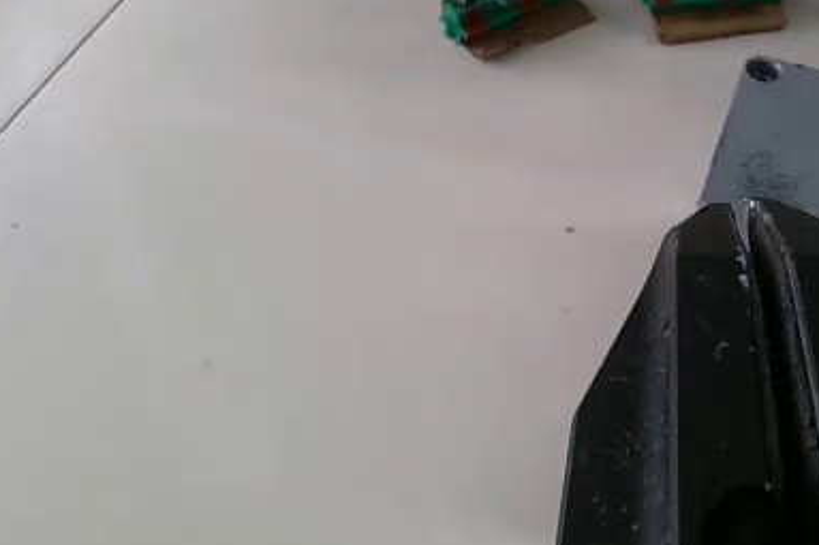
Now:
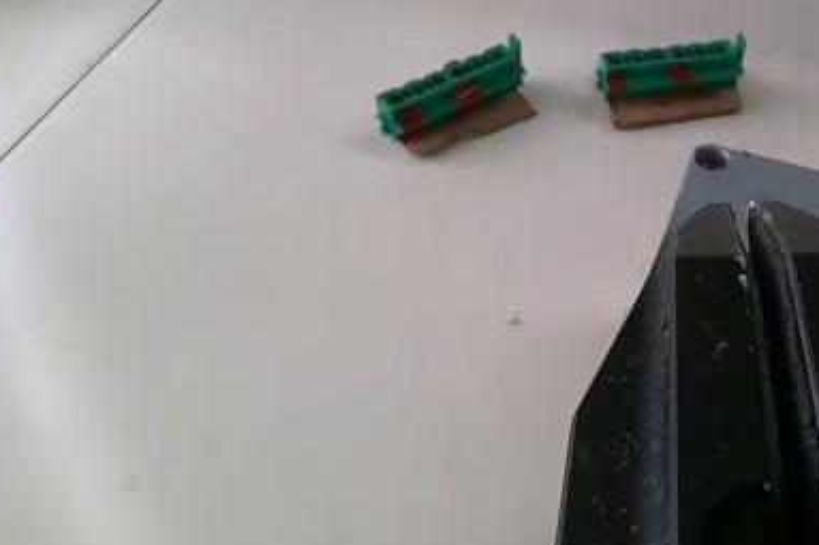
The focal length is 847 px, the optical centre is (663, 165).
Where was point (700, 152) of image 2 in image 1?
[751, 64]
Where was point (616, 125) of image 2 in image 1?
[662, 39]
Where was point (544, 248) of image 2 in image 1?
[596, 157]
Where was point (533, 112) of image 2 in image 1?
[591, 18]
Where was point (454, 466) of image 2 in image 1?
[514, 362]
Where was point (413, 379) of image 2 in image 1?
[473, 279]
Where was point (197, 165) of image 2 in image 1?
[254, 70]
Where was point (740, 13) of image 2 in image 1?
out of view
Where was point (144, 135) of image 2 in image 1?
[201, 40]
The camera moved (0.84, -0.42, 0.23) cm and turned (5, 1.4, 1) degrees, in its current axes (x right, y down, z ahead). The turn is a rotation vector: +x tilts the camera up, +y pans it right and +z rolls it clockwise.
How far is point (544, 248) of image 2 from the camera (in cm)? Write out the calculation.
In image 1: (596, 157)
Lens distortion: small
Without the rotation = (596, 157) rotated by (-5, -1.4, -1) degrees = (575, 232)
Parallax in x = 575 - 544 = 31 px
Pixels from centre = 575 - 663 = -88 px
Depth = (focal length · move right - pixels from centre · move ahead) / parallax = (847 · 0.84 - (-88) · 0.23) / 31 = (711.48 - (-20.24)) / 31 = 731.72 / 31 = 23.6 cm
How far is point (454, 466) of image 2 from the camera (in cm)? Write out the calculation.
In image 1: (514, 362)
Lens distortion: small
Without the rotation = (514, 362) rotated by (-5, -1.4, -1) degrees = (493, 446)
Parallax in x = 493 - 454 = 39 px
Pixels from centre = 493 - 663 = -170 px
Depth = (focal length · move right - pixels from centre · move ahead) / parallax = (847 · 0.84 - (-170) · 0.23) / 39 = (711.48 - (-39.1)) / 39 = 750.58 / 39 = 19.2 cm
